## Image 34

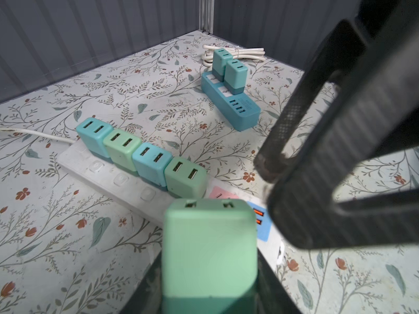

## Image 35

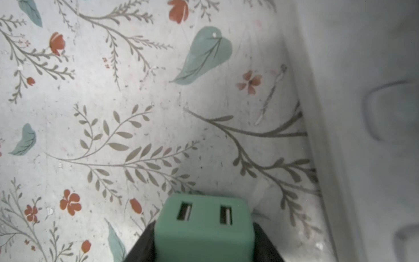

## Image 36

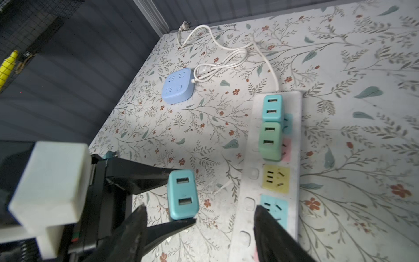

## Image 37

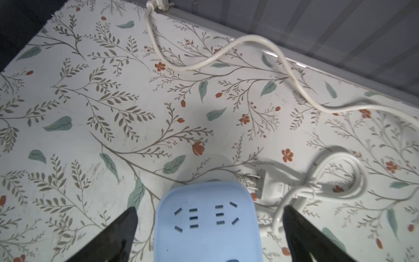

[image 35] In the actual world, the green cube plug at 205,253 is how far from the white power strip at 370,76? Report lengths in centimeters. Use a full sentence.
The distance of the green cube plug at 205,253 from the white power strip at 370,76 is about 8.0 centimetres.

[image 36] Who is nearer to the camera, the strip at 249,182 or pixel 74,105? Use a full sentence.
Looking at the strip at 249,182 and pixel 74,105, what sits nearer the lens is the strip at 249,182.

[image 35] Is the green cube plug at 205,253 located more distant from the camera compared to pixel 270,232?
No

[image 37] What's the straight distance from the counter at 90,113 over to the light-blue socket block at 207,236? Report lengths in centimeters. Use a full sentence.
A string stretched from the counter at 90,113 to the light-blue socket block at 207,236 would measure 19.6 centimetres.

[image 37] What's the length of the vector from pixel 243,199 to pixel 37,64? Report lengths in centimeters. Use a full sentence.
The actual distance between pixel 243,199 and pixel 37,64 is close to 31.6 centimetres.

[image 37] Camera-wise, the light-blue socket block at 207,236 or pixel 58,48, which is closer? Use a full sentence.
Between the light-blue socket block at 207,236 and pixel 58,48, the one that comes first in depth is the light-blue socket block at 207,236.

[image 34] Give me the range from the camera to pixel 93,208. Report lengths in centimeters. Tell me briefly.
Looking through the camera, pixel 93,208 is about 23.1 centimetres away.

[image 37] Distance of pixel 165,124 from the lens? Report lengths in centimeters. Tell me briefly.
Pixel 165,124 has a depth from the camera of 19.3 centimetres.

